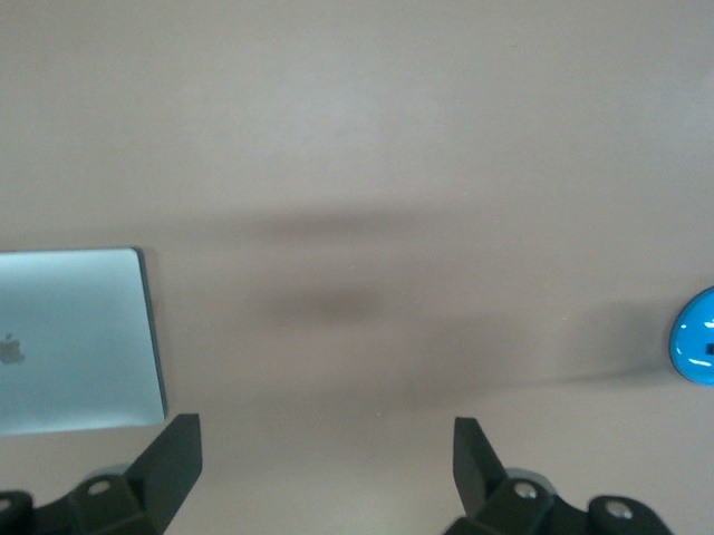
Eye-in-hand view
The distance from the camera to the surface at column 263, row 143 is four hundred forty-seven millimetres.
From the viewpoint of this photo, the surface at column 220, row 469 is five hundred thirty-seven millimetres away.
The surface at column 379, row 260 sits four hundred eighty-eight millimetres from the camera.
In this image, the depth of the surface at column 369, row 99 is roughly four hundred forty-five millimetres.
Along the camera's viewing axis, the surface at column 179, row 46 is four hundred nineteen millimetres out.
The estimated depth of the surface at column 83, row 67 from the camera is four hundred seventeen millimetres.
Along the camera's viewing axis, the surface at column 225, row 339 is four hundred ninety-six millimetres out.
